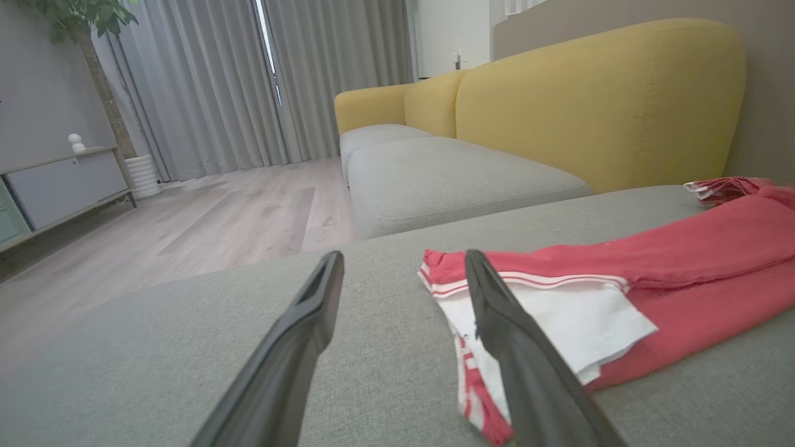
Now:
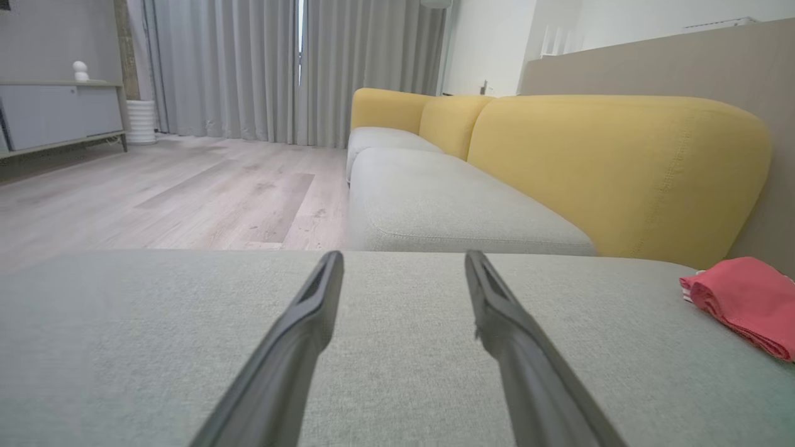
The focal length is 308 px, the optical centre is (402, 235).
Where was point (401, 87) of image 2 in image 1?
[379, 83]
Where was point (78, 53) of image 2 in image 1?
[70, 126]
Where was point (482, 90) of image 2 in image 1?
[456, 65]
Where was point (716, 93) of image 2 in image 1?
[680, 10]
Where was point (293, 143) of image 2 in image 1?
[288, 162]
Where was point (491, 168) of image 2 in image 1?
[480, 138]
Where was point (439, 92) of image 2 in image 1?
[416, 78]
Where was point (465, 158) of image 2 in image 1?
[454, 135]
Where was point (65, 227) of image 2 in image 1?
[99, 288]
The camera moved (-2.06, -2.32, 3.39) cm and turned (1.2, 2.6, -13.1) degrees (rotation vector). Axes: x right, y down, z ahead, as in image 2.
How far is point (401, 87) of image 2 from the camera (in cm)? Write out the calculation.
Same point in image 1: (379, 83)
Lens distortion: small
With the camera's turn undone = (379, 83) rotated by (-1.2, -2.6, 13.1) degrees = (399, 88)
Shift in x = 399 - 401 = -2 px, too small to triangulate
Estimated depth ≈ 335.5 cm
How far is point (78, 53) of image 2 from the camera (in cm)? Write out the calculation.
Same point in image 1: (70, 126)
Lens distortion: too large to triangulate
Estimated depth ≈ 207.6 cm
